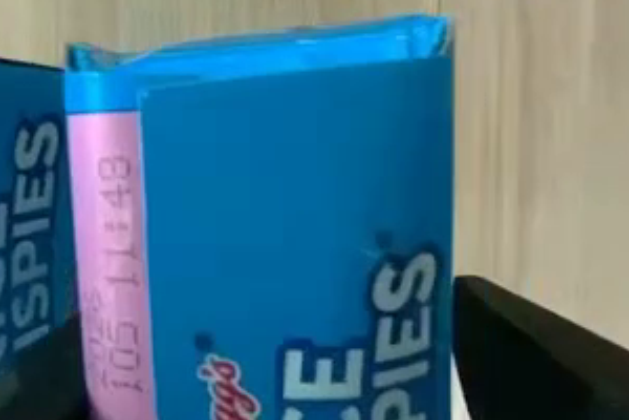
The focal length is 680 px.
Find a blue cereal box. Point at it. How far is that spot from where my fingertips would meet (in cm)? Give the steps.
Where the fingertips would meet: at (316, 309), depth ≈ 11.0 cm
Blue cereal box: at (261, 143), depth ≈ 6.1 cm
Forward = object depth - fingertip depth = 6.1 - 11.0 = -4.9 cm
Right of the fingertips ≈ -0.9 cm
Down from the fingertips ≈ -2.3 cm
Straight-line distance = sqrt(forward^2 + right^2 + down^2) = sqrt((-4.9)^2 + (-0.9)^2 + (-2.3)^2) = 5.5 cm
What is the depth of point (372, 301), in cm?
6.3
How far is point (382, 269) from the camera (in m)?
0.063
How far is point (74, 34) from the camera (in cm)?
19.4
